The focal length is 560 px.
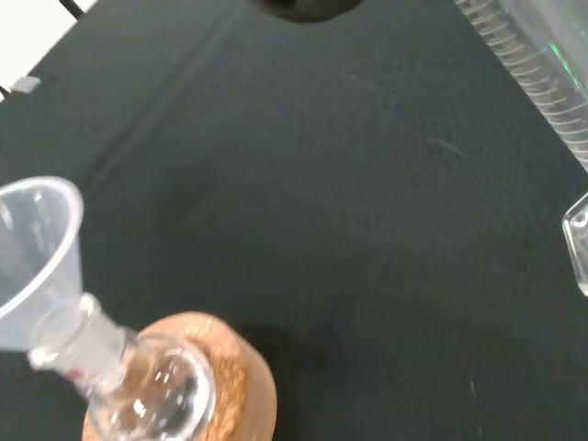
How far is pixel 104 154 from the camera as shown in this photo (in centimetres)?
43.5

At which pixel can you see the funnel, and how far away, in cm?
[32, 266], 19.7 cm

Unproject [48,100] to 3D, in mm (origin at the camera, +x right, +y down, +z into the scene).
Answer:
(-235, -115, 537)

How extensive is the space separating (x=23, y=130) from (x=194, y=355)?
0.380 meters

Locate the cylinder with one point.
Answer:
(537, 64)

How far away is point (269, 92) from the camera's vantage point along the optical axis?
1.287ft

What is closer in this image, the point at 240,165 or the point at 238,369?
the point at 238,369

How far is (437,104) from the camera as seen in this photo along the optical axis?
316mm

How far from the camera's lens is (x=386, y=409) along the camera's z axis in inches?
8.88

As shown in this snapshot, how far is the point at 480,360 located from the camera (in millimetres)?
221

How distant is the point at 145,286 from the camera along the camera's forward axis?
32.7 cm

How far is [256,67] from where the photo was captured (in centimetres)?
41.8

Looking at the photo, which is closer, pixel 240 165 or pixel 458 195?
pixel 458 195

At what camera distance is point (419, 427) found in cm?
21.6

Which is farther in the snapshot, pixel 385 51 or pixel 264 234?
pixel 385 51

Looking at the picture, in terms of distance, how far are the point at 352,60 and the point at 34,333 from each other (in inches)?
10.59

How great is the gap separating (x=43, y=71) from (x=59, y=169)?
0.192 m

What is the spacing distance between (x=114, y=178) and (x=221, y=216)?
117 millimetres

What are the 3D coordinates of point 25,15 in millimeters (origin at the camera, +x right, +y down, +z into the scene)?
(-513, -391, 1070)
